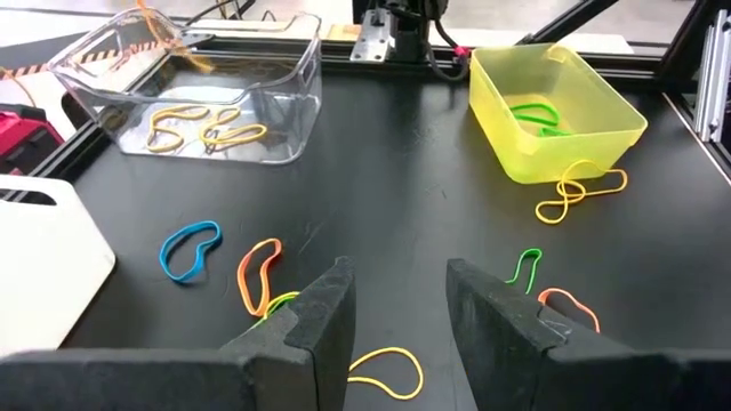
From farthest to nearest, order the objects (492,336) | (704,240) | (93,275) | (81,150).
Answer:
(81,150) → (704,240) → (93,275) → (492,336)

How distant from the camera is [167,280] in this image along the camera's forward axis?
0.317m

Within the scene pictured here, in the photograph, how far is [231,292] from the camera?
0.308 metres

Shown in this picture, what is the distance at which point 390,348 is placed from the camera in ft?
0.897

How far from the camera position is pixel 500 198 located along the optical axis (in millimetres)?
376

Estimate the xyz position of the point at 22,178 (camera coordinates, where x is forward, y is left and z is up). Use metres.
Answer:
(0.290, 0.275, 0.024)

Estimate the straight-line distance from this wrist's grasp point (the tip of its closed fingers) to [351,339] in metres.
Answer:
0.026

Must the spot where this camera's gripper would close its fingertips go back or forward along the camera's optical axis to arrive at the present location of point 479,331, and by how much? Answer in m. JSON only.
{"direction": "back", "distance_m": 0.028}

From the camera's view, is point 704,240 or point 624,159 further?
point 624,159

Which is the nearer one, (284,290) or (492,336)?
(492,336)

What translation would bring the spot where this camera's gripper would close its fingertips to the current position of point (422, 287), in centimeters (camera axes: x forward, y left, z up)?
(20.0, -3.4, -4.6)

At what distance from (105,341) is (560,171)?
43.2cm

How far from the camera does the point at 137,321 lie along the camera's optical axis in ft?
0.960

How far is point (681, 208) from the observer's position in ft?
1.188

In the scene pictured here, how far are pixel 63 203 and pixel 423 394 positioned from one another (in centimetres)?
29.5

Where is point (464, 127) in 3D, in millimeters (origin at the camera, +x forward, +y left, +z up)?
(456, -118, 101)

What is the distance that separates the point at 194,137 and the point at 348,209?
19.3cm

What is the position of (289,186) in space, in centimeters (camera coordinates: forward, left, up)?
(39.2, 8.4, 2.4)

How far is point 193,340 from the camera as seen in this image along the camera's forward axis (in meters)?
0.281

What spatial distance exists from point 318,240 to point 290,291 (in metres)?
0.056

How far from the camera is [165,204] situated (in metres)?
0.378

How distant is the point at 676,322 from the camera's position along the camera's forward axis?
0.931 feet

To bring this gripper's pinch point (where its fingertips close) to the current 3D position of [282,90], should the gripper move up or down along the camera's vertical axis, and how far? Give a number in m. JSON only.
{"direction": "up", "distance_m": 0.133}

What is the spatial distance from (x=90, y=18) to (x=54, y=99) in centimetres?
120.4

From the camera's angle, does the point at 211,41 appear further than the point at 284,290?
Yes

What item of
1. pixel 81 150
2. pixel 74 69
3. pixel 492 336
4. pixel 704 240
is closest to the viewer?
pixel 492 336

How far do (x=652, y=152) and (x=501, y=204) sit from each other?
209 mm
